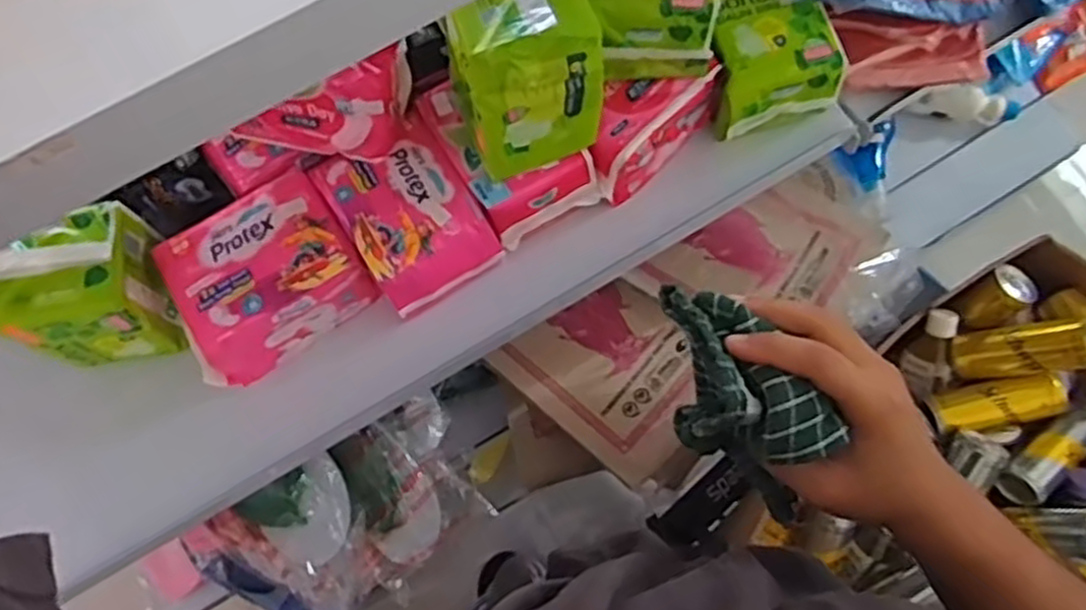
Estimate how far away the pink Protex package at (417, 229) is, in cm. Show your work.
Endpoints: (333, 157), (426, 306)
Actual size ≈ 13.3 cm
Apparent size = √((426 − 333)² + (306 − 157)²) = 176 px
Focal length ≈ 760 px
Depth = focal length × actual size / apparent size = 760 × 13.3 / 176 = 57.4 cm
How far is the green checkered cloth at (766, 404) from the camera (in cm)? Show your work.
Endpoints: (659, 291), (849, 444)
Actual size ≈ 12.4 cm
Apparent size = √((849 − 659)² + (444 − 291)²) = 244 px
Depth = focal length × actual size / apparent size = 760 × 12.4 / 244 = 38.6 cm
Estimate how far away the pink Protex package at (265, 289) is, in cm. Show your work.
Endpoints: (184, 330), (349, 238)
Actual size ≈ 14.3 cm
Apparent size = √((349 − 184)² + (330 − 238)²) = 189 px
Depth = focal length × actual size / apparent size = 760 × 14.3 / 189 = 57.5 cm
